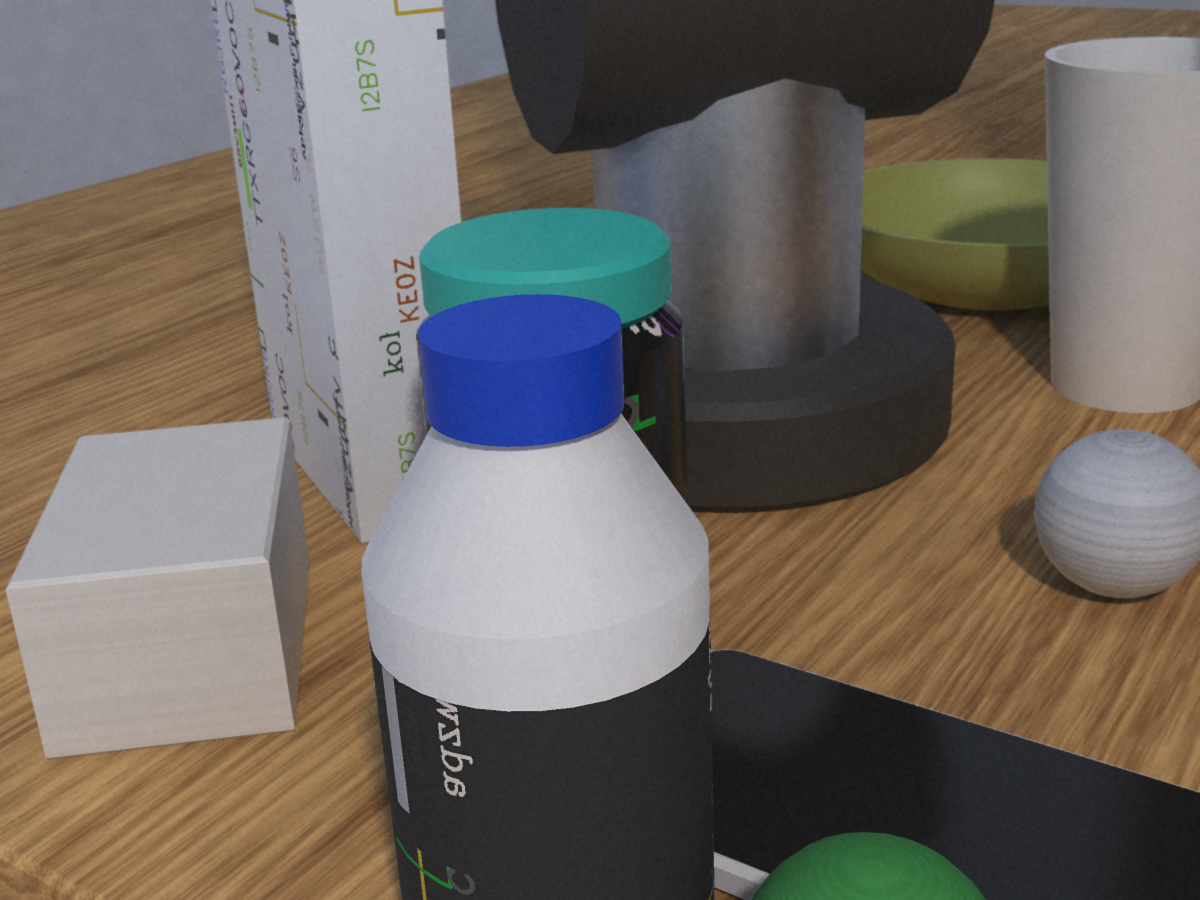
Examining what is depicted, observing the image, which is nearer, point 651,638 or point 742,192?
point 651,638

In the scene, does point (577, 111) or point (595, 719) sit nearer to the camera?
point (595, 719)

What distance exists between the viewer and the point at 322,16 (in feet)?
1.19

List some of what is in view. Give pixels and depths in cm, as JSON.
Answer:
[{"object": "block", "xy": [166, 590], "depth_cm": 31.4}, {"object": "cup", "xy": [1124, 222], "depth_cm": 45.3}]

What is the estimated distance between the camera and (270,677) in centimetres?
32.6

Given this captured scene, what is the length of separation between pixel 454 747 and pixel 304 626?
0.563 ft

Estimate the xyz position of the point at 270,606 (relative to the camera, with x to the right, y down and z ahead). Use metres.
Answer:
(-0.073, 0.034, 0.319)

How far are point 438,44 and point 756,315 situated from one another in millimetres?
122

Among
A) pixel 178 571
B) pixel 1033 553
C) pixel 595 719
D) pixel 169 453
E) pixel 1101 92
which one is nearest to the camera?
pixel 595 719

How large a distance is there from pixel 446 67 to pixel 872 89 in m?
0.12

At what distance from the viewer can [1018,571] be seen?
38.7 cm

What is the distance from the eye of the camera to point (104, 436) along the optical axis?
38.2 centimetres

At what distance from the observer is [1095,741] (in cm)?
31.7

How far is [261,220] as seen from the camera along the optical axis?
0.44 m

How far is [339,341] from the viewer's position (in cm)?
39.3

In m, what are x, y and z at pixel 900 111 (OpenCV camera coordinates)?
(0.092, -0.104, 0.444)

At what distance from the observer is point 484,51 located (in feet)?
10.97

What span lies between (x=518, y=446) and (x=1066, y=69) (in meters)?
0.31
